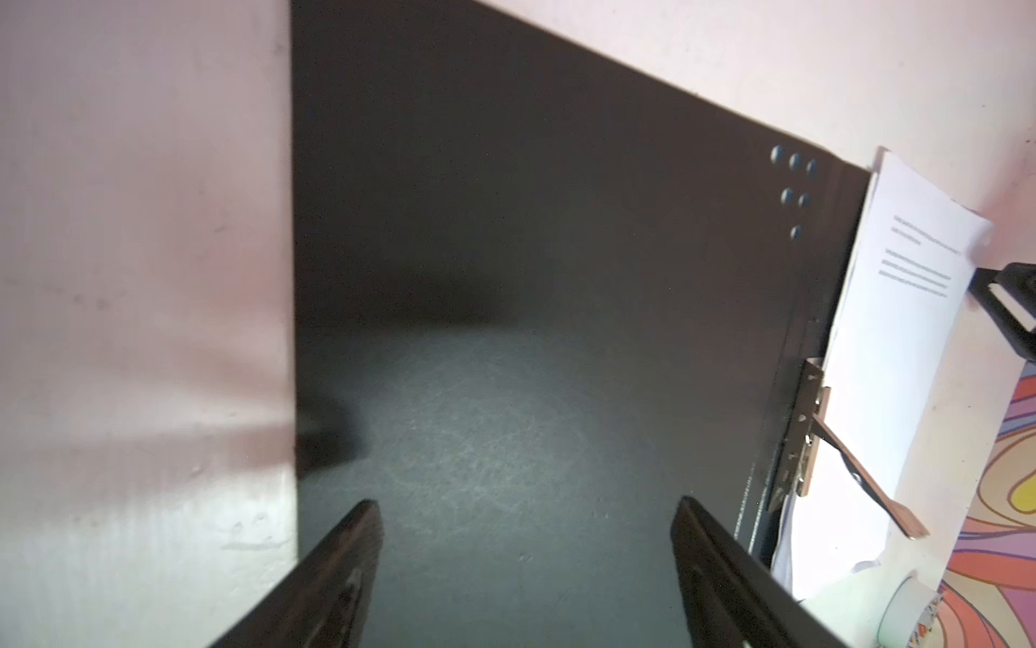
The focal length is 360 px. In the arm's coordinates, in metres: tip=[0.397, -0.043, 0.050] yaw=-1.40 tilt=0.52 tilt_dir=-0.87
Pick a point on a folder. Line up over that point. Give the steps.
Folder: pixel (476, 438)
Spot straight below the gripper: (468, 452)
Error right in the picture ~ 0.003 m
Error up in the picture ~ 0.005 m
Picture right, in the arm's axes = (cos(yaw), sin(yaw)) = (cos(-1.40), sin(-1.40)) = (0.170, -0.985)
Picture up, in the arm's axes = (-sin(yaw), cos(yaw)) = (0.985, 0.170)
Move = error right * picture right + error up * picture up = 0.003 * (0.170, -0.985) + 0.005 * (0.985, 0.170) = (0.005, -0.002) m
New position = tip + move = (0.397, -0.043) + (0.005, -0.002) = (0.402, -0.045) m
Distance to move = sqrt(0.005**2 + (-0.002)**2) = 0.005 m
Lined up before moving (within 0.02 m)? 0.005 < 0.02, so yes
